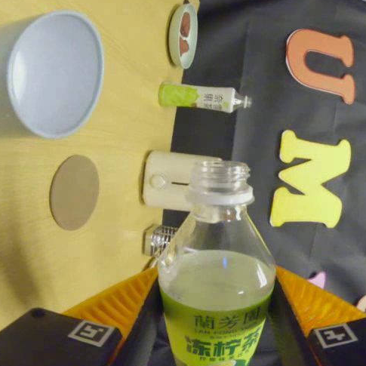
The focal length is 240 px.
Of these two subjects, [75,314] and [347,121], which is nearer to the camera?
[75,314]

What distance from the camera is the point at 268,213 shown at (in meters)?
0.78

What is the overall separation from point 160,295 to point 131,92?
1.293ft

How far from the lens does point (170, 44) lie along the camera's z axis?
505 millimetres

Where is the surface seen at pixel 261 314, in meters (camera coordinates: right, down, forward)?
(0.038, 0.080, 0.105)

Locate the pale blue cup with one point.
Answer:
(21, 75)

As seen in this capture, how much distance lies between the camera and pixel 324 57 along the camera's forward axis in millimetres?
647

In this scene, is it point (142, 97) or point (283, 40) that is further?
point (283, 40)

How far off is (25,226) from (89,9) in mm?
310

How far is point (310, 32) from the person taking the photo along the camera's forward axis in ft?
2.06

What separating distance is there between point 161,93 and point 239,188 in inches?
19.17

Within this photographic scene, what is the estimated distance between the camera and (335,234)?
76.3 cm

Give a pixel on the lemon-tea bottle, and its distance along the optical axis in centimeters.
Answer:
(216, 286), 10.0 centimeters

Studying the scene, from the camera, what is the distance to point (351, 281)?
77.6 centimetres

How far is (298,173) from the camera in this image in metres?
0.74

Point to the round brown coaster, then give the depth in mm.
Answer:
(75, 192), 298 mm

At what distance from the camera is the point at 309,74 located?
0.67 m

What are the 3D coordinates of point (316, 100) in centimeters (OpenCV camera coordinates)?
(44.2, -32.0, 68.9)

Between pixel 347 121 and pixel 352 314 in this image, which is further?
pixel 347 121

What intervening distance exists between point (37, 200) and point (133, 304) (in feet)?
0.62
